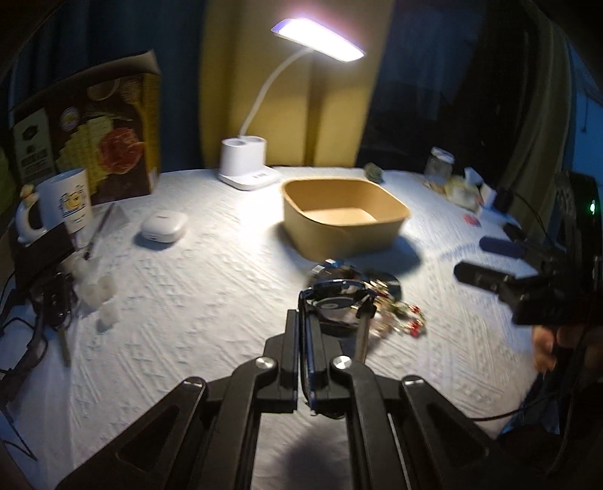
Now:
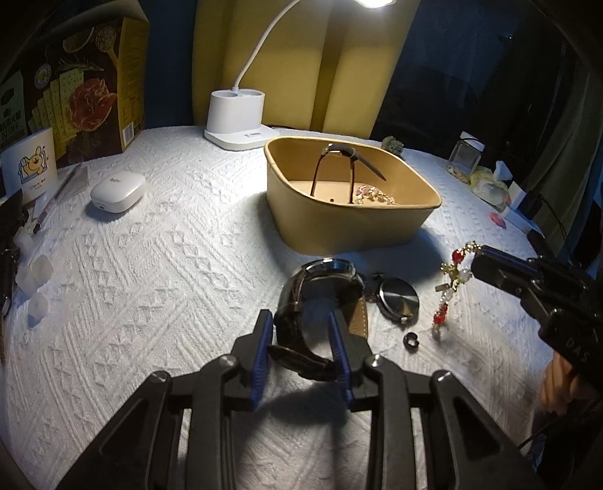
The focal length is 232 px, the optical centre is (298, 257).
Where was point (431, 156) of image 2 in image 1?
[408, 174]
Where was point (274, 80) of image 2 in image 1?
[270, 125]
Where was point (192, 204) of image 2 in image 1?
[228, 234]
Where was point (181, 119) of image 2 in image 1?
[191, 162]
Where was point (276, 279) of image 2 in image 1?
[302, 280]
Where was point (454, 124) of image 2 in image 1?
[427, 140]
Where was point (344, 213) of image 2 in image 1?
[343, 231]
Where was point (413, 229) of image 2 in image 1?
[391, 237]
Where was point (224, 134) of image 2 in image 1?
[236, 177]
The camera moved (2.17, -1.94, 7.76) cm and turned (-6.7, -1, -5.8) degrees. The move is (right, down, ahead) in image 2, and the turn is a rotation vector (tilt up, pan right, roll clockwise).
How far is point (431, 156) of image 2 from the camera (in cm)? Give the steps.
Same point in image 1: (408, 174)
Lens distortion: too large to triangulate
Depth ~ 48.2 cm
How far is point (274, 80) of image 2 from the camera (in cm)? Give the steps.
Same point in image 1: (270, 125)
Lens distortion: too large to triangulate
Depth ~ 31.2 cm
